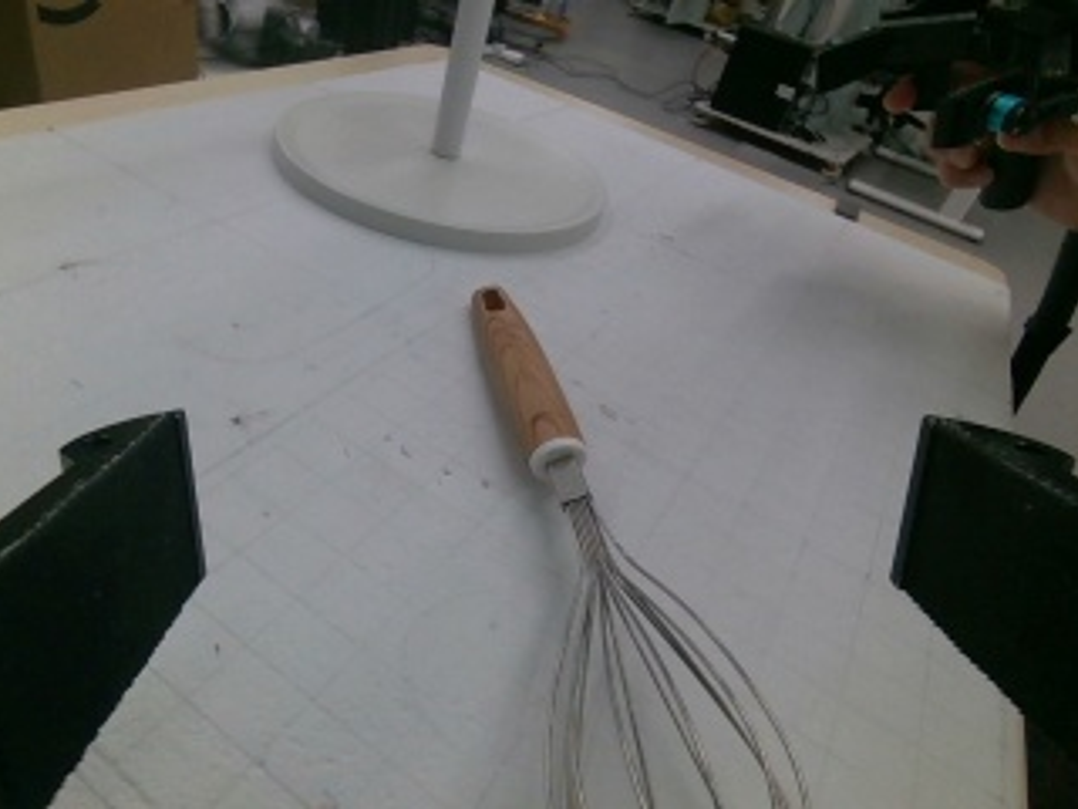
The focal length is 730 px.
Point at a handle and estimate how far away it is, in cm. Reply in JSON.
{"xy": [517, 362], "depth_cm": 28.3}
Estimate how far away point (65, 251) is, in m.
0.31
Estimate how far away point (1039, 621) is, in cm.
7.3
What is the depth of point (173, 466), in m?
0.09
